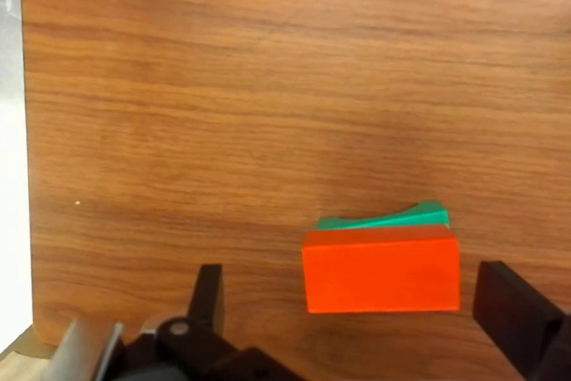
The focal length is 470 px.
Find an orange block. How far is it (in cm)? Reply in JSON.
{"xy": [382, 278], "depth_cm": 19.2}
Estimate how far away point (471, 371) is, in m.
0.261
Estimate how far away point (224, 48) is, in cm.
24.9
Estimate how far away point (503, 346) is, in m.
0.144
